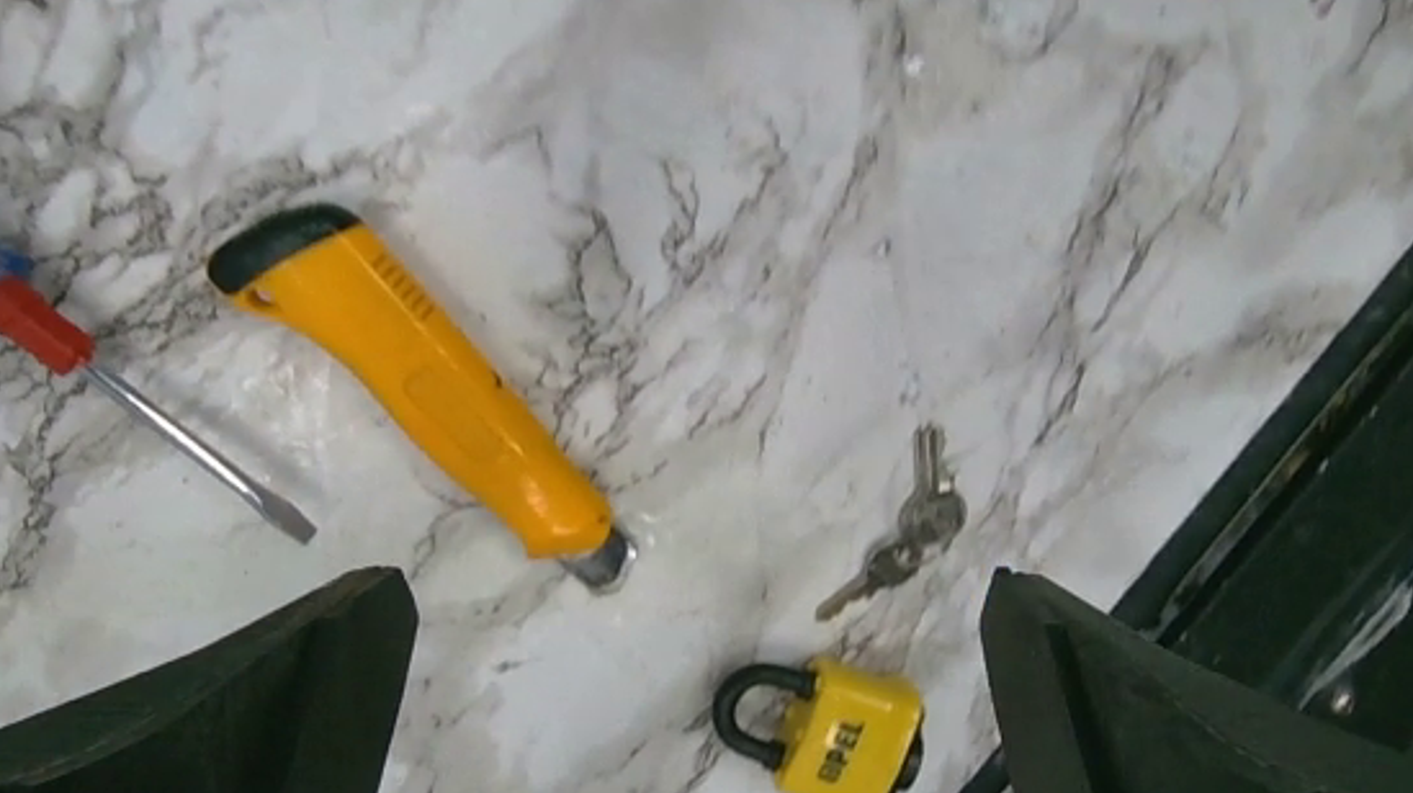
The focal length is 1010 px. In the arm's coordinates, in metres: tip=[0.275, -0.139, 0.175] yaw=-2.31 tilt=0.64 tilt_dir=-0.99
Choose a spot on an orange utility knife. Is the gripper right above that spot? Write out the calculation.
Orange utility knife: at (307, 269)
Going straight down, the gripper lands at: (619, 398)
Error right in the image ≈ -0.080 m
Error up in the image ≈ 0.040 m
Image right, in the arm's axes = (cos(yaw), sin(yaw)) = (cos(-2.31), sin(-2.31)) = (-0.674, -0.739)
Image up, in the arm's axes = (-sin(yaw), cos(yaw)) = (0.739, -0.674)
Move = error right × image right + error up × image up = -0.080 × (-0.674, -0.739) + 0.040 × (0.739, -0.674) = (0.083, 0.032) m
New position = tip + move = (0.275, -0.139) + (0.083, 0.032) = (0.358, -0.107) m
Distance to move = √(0.083² + 0.032²) = 0.089 m
Lined up (within 0.02 m)? 0.089 ≥ 0.02, so no
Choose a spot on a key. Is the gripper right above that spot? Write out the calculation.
Key: at (935, 513)
Going straight down, the gripper lands at: (619, 398)
Error right in the image ≈ 0.102 m
Error up in the image ≈ -0.042 m
Image right, in the arm's axes = (cos(yaw), sin(yaw)) = (cos(-2.31), sin(-2.31)) = (-0.674, -0.739)
Image up, in the arm's axes = (-sin(yaw), cos(yaw)) = (0.739, -0.674)
Move = error right × image right + error up × image up = 0.102 × (-0.674, -0.739) + (-0.042) × (0.739, -0.674) = (-0.100, -0.047) m
New position = tip + move = (0.275, -0.139) + (-0.100, -0.047) = (0.175, -0.186) m
Distance to move = √((-0.100)² + (-0.047)²) = 0.110 m
Lined up (within 0.02 m)? 0.110 ≥ 0.02, so no
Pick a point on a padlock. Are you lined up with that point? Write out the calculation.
Padlock: at (845, 753)
Going straight down, the gripper lands at: (619, 398)
Error right in the image ≈ 0.067 m
Error up in the image ≈ -0.114 m
Image right, in the arm's axes = (cos(yaw), sin(yaw)) = (cos(-2.31), sin(-2.31)) = (-0.674, -0.739)
Image up, in the arm's axes = (-sin(yaw), cos(yaw)) = (0.739, -0.674)
Move = error right × image right + error up × image up = 0.067 × (-0.674, -0.739) + (-0.114) × (0.739, -0.674) = (-0.129, 0.027) m
New position = tip + move = (0.275, -0.139) + (-0.129, 0.027) = (0.146, -0.112) m
Distance to move = √((-0.129)² + 0.027²) = 0.132 m
Lined up (within 0.02 m)? 0.132 ≥ 0.02, so no
